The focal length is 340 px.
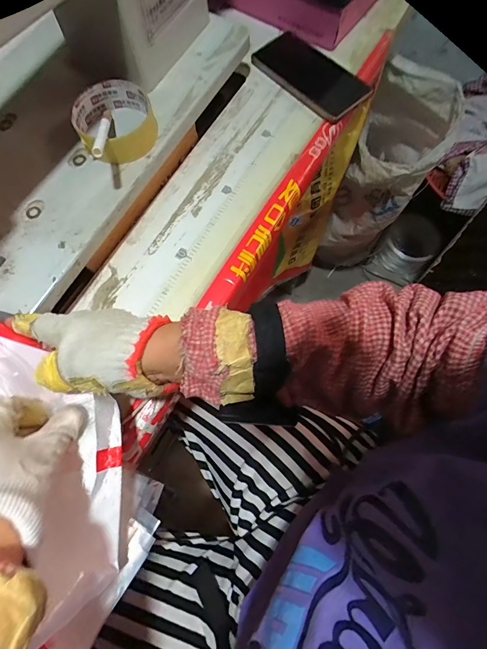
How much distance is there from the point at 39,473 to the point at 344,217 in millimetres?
886

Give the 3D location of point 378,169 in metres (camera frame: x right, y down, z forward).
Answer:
(0.257, -0.295, 0.646)

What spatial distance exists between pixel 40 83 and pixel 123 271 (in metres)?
0.247

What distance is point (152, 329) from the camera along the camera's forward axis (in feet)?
0.809

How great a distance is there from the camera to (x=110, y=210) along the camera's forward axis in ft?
1.122

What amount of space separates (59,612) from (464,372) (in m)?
0.293

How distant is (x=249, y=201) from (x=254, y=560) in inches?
15.75

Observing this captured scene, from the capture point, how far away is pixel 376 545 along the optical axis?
0.183 metres

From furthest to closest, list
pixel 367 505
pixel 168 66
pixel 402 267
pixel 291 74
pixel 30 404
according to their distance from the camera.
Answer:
pixel 402 267, pixel 291 74, pixel 168 66, pixel 30 404, pixel 367 505

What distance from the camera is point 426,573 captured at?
6.32 inches

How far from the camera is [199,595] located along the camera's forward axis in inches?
14.94

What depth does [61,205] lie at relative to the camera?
1.124 ft

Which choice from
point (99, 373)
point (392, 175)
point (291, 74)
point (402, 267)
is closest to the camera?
point (99, 373)

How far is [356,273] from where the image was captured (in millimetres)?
1231

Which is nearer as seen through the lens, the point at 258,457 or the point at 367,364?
the point at 367,364

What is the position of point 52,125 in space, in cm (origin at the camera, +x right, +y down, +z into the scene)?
(-21.3, -22.2, 38.0)

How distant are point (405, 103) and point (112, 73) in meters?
0.563

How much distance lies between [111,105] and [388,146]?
714 millimetres

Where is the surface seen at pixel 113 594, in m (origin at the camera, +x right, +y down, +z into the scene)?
(-0.103, 0.214, 0.269)

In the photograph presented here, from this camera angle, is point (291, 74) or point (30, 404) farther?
point (291, 74)

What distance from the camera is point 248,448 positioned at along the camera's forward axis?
44.2cm

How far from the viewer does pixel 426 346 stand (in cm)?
22.8

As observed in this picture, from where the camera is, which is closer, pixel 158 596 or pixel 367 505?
pixel 367 505
